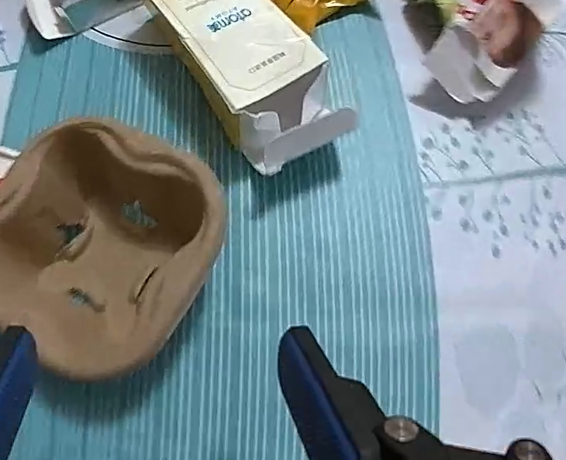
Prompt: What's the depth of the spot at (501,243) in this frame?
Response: About 219 mm.

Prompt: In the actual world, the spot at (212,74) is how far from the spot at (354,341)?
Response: About 131 mm.

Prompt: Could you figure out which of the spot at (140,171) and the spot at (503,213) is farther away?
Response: The spot at (503,213).

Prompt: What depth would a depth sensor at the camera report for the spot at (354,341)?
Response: About 203 mm.

